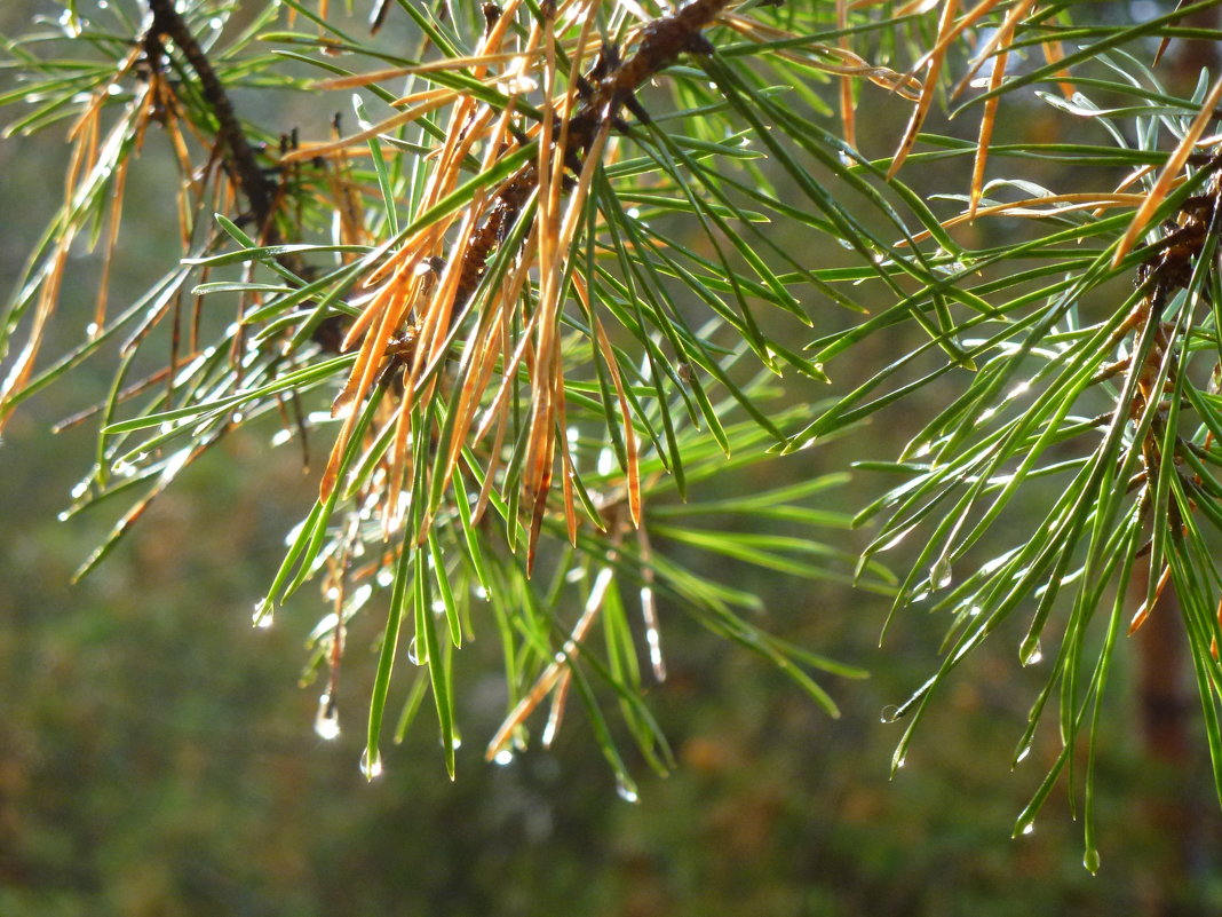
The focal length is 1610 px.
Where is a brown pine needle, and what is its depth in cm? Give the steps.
Pixel: (988, 127)
Edge pixels: (970, 218), (1007, 34)
Size in the image = √((1007 − 970)² + (218 − 34)²) = 188 px
Physical size ≈ 3.3 cm
Depth = focal length × physical size ÷ size in the image = 1610 × 3.3 ÷ 188 = 28.3 cm
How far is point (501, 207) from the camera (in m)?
0.300
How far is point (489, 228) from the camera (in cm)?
30.0
